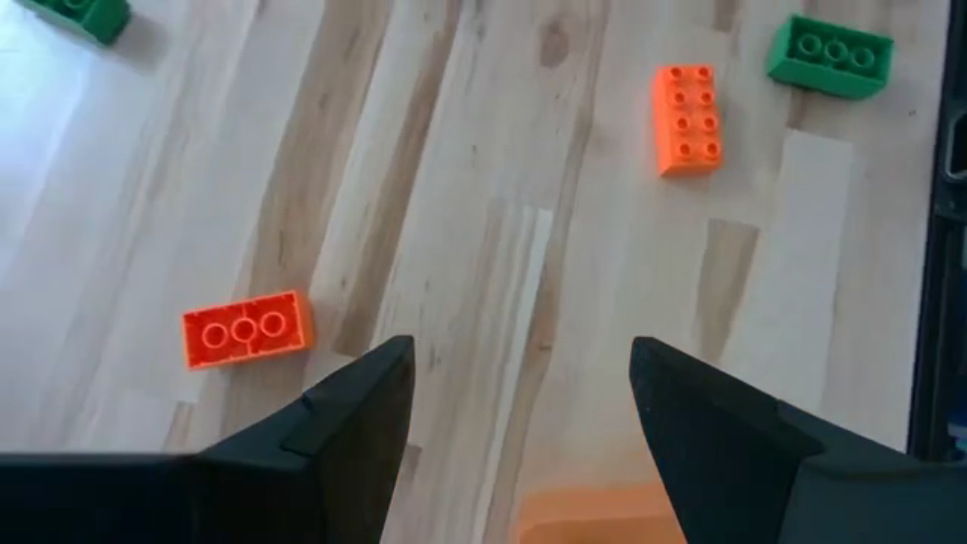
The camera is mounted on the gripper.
If the image is cropped to the columns between its left edge and the red-orange block near (x=244, y=331)'s center, is the green block near (x=827, y=58)'s center inside the crop? no
If this image were rotated 180 degrees, on which side of the red-orange block near (x=244, y=331) would the green block near (x=827, y=58) be, left or right? left
If the image is covered over from the top downward, is the green block near (x=827, y=58) hidden before the red-orange block near (x=244, y=331)? yes
